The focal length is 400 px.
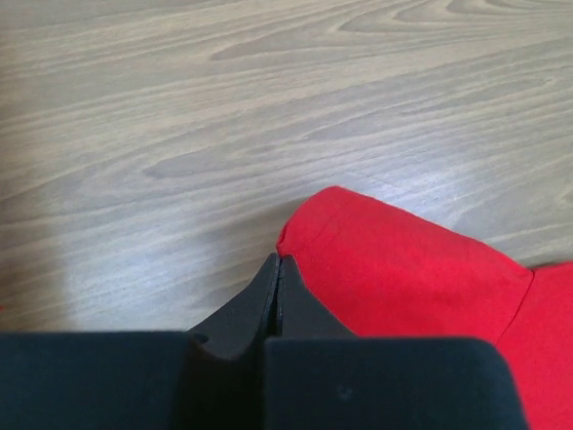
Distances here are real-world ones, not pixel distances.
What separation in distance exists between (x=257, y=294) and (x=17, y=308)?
22.3 cm

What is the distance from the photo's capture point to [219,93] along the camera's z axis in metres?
0.281

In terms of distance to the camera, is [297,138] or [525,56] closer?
[297,138]

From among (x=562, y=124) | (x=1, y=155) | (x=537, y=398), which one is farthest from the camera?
(x=562, y=124)

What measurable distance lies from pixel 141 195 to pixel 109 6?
0.434 ft

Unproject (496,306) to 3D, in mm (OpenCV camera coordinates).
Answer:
(155, 67, 290)

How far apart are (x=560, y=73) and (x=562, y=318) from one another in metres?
0.197

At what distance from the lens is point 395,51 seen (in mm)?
301

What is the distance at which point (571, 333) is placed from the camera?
0.298 meters

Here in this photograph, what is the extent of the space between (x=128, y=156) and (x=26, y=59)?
0.092 m

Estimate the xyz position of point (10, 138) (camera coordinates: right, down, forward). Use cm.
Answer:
(-17.7, -5.0, 26.1)

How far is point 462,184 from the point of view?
0.986 ft

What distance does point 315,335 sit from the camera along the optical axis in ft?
0.255

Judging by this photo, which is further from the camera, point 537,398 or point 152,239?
point 537,398

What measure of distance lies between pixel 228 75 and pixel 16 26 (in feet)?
0.460

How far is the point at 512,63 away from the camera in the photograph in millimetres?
315

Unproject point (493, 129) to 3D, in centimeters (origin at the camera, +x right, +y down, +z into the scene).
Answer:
(16.2, -6.7, 30.8)

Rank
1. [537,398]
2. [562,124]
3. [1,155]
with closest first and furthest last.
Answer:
[1,155] < [537,398] < [562,124]

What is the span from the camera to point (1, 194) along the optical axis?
258 millimetres

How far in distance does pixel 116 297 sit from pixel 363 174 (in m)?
0.187

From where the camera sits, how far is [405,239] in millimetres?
278

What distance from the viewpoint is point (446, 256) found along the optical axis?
27.9 cm
